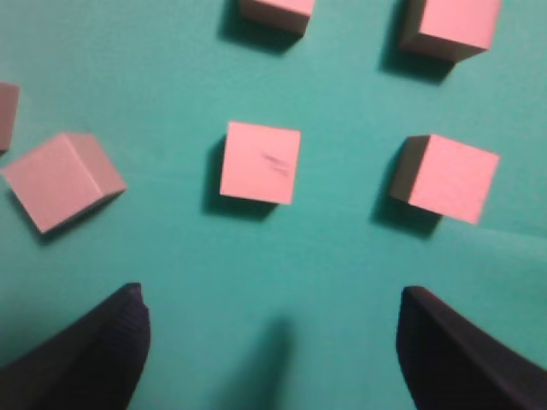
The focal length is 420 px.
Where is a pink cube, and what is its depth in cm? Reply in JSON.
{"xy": [67, 175], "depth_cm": 16.8}
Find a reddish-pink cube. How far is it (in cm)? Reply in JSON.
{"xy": [287, 14], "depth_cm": 17.5}
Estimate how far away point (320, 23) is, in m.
0.194
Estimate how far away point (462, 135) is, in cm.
20.2
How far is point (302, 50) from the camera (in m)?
0.195
